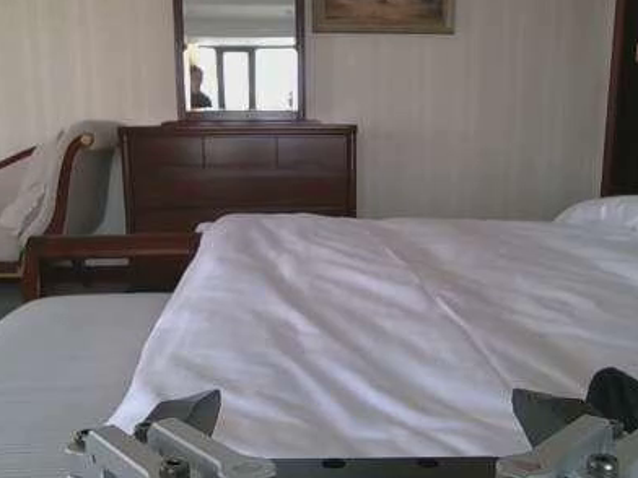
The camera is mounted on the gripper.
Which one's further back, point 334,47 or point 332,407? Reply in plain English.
That would be point 334,47.
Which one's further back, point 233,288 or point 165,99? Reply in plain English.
That would be point 165,99.
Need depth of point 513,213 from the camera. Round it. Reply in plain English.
13 feet from the camera.
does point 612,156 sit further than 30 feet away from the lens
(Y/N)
N
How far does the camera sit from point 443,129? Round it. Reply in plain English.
It's roughly 12 feet from the lens.
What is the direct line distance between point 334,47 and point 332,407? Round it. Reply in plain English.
They're about 11 feet apart.
